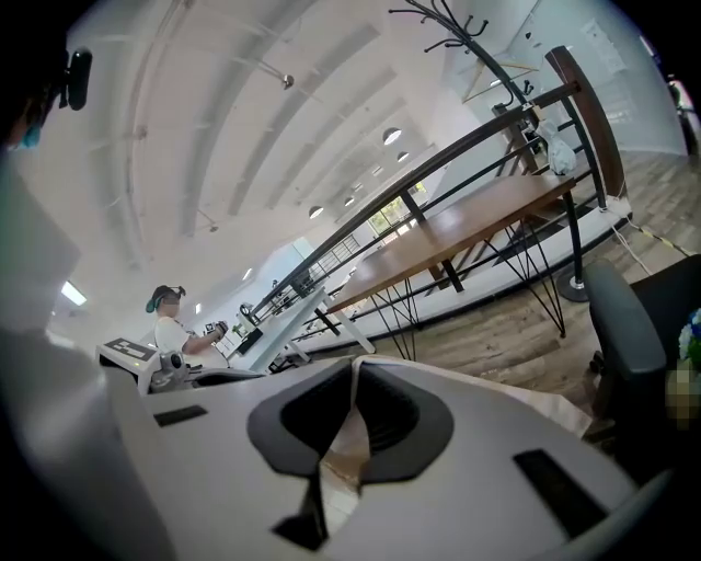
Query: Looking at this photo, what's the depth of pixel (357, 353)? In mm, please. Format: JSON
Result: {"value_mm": 1553}
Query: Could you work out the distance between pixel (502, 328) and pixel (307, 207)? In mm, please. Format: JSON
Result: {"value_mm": 6415}
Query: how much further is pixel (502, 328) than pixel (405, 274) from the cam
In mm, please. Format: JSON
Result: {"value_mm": 255}
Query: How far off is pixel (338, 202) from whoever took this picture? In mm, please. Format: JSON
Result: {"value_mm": 6307}
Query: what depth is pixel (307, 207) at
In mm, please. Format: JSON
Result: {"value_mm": 5825}
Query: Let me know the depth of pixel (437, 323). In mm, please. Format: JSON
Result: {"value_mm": 1179}
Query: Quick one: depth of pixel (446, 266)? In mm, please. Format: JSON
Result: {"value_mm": 1068}
